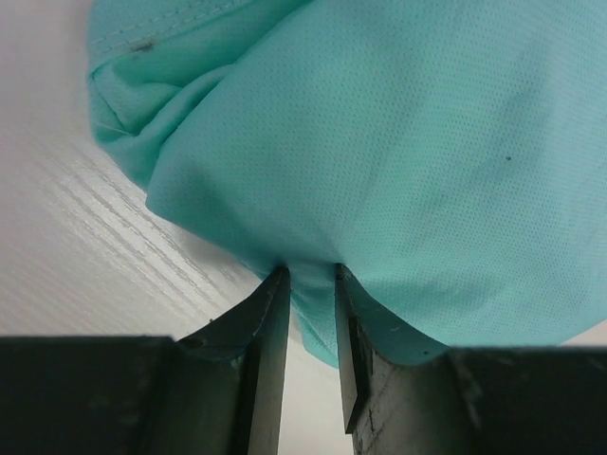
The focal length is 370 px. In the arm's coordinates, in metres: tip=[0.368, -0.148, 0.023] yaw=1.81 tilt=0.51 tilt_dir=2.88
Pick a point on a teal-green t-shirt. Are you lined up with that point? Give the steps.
Teal-green t-shirt: at (427, 142)
Going straight down, the gripper lands at: (310, 275)
Offset right in the picture ≈ 0.040 m
Offset up in the picture ≈ 0.053 m
Picture right, in the arm's axes = (cos(yaw), sin(yaw)) = (cos(1.81), sin(1.81)) = (-0.237, 0.972)
Picture up, in the arm's axes = (-sin(yaw), cos(yaw)) = (-0.972, -0.237)
Move = offset right × picture right + offset up × picture up = 0.040 × (-0.237, 0.972) + 0.053 × (-0.972, -0.237) = (-0.061, 0.026) m
New position = tip + move = (0.368, -0.148) + (-0.061, 0.026) = (0.307, -0.122) m
Distance to move = √((-0.061)² + 0.026²) = 0.066 m
Lined up (within 0.02 m)? 0.066 ≥ 0.02, so no
